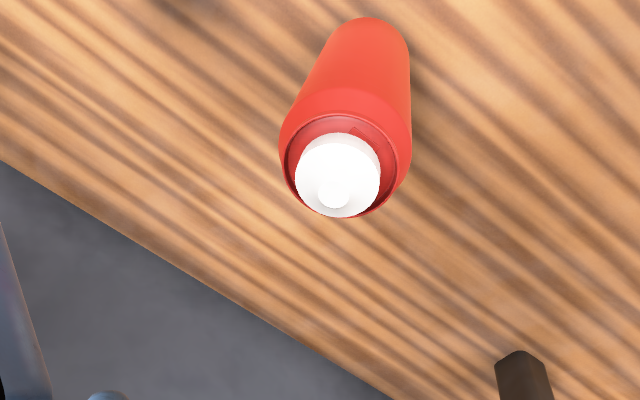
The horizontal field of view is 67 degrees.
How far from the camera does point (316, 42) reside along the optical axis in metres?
0.34

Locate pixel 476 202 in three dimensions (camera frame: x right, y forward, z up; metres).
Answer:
(0.127, 0.393, -0.002)

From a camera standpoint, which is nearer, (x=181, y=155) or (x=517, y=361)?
(x=181, y=155)

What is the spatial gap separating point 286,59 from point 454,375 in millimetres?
362

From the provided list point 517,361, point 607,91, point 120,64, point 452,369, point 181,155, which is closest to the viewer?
point 607,91

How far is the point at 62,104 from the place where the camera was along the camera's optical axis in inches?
15.83

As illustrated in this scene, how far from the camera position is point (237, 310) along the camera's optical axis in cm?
49.0

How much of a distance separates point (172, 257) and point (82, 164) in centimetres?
11.9

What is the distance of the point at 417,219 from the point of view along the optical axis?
0.41 metres

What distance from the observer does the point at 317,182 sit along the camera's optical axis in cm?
18.5

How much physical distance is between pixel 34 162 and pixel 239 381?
27.1 cm

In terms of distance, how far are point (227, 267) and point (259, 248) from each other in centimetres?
4.3

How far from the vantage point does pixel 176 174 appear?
16.62 inches

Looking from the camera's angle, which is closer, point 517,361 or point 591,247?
point 591,247

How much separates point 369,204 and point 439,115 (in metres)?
0.19

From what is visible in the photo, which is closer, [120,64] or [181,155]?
[120,64]

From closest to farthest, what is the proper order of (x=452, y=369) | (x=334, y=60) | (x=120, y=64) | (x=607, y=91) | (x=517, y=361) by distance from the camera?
(x=334, y=60), (x=607, y=91), (x=120, y=64), (x=517, y=361), (x=452, y=369)

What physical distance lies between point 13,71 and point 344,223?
299mm

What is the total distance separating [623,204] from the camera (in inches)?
14.77

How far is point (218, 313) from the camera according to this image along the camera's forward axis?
47.3cm

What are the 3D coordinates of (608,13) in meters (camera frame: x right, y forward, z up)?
(0.184, 0.308, 0.119)

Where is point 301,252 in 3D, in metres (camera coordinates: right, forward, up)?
(-0.017, 0.447, -0.049)

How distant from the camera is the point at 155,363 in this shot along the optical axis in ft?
1.31
